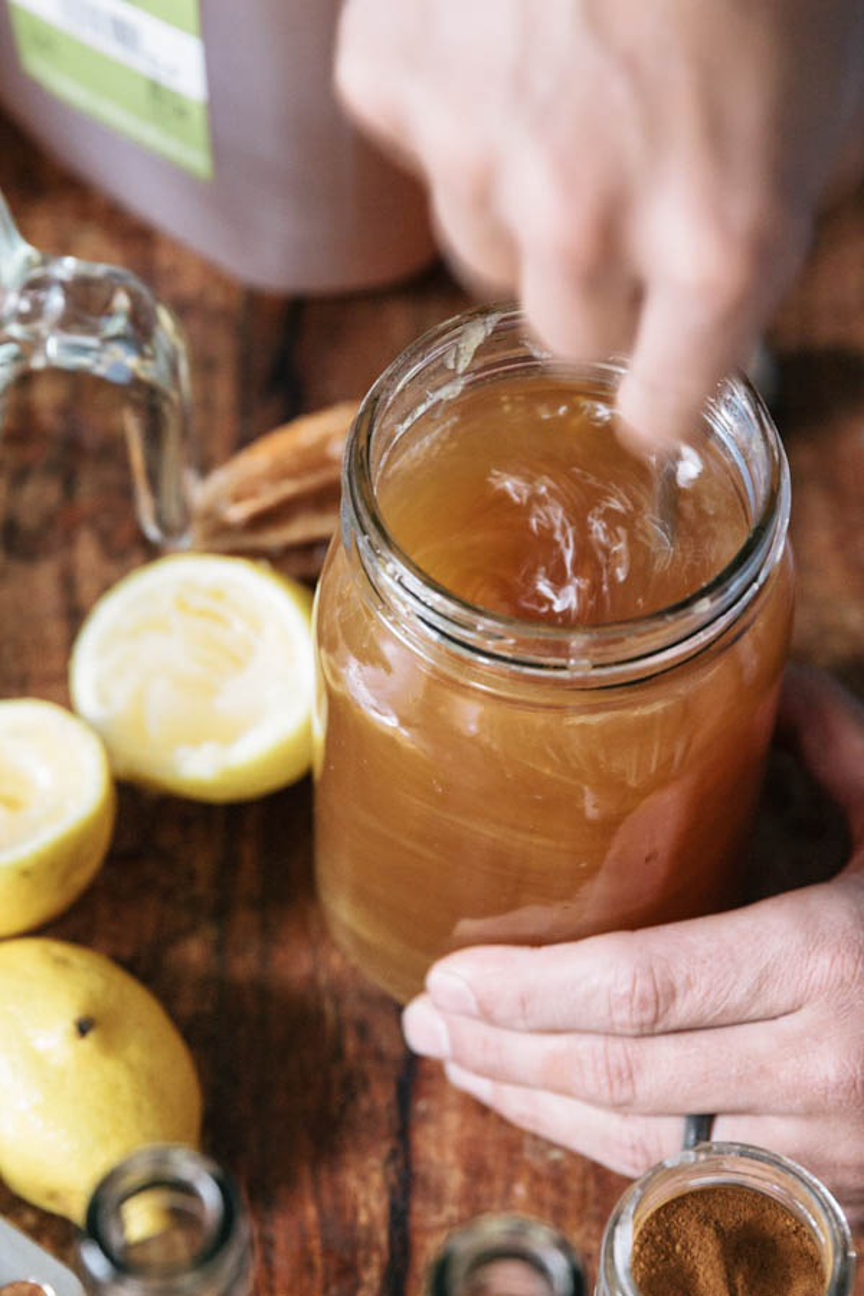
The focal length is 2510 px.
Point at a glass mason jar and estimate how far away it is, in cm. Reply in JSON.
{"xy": [533, 707], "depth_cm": 47.9}
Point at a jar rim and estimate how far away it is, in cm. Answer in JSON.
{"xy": [523, 634], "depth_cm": 46.1}
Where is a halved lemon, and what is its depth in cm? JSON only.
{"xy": [199, 677], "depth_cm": 57.9}
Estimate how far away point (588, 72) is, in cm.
37.4
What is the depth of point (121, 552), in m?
0.64
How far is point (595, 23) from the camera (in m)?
0.37
